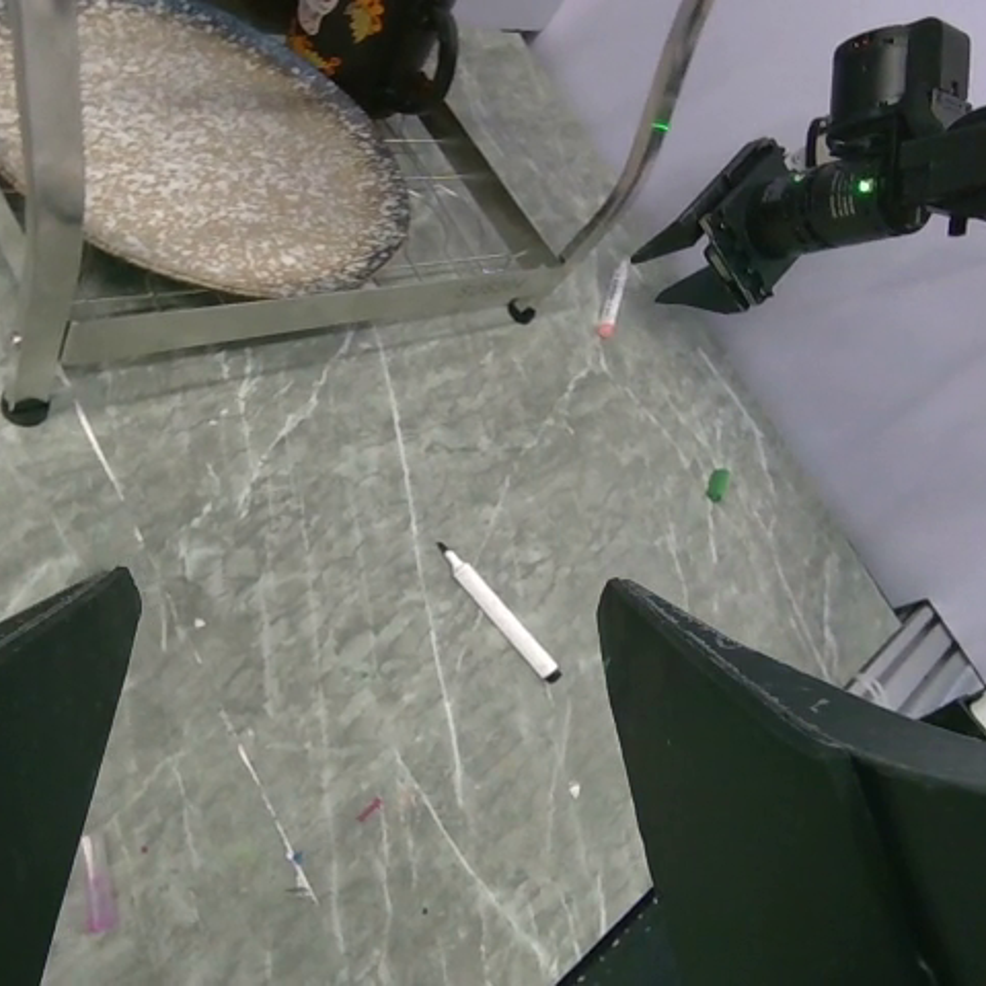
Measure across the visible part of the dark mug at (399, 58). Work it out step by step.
Real span ~ 11.0 cm
Opposite edges: (302, 58), (454, 58)
Apparent span = 454 - 302 = 152 px
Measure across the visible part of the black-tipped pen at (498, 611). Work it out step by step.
Real span ~ 11.2 cm
Opposite edges: (439, 542), (556, 680)
Apparent span = sqrt((556 - 439)**2 + (680 - 542)**2) = 181 px
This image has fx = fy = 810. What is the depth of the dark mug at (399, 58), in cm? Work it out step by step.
Depth = focal length * real span / apparent span = 810 * 11.0 / 152 = 58.6 cm
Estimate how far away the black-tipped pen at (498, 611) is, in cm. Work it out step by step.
Depth = focal length * real span / apparent span = 810 * 11.2 / 181 = 50.1 cm
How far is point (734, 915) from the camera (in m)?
0.089
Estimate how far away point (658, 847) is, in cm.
11.4
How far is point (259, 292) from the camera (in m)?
0.441
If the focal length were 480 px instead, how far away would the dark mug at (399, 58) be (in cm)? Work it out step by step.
Depth = focal length * real span / apparent span = 480 * 11.0 / 152 = 34.7 cm
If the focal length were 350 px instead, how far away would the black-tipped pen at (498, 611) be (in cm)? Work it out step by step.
Depth = focal length * real span / apparent span = 350 * 11.2 / 181 = 21.7 cm
